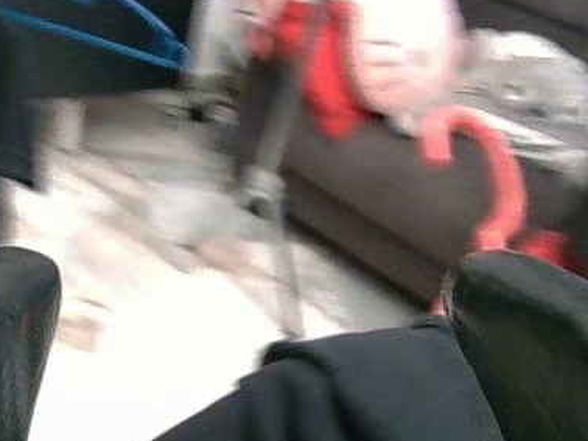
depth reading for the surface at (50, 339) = 0.094 metres
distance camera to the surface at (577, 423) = 0.074 metres
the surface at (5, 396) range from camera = 0.072 metres
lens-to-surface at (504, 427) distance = 0.091 metres
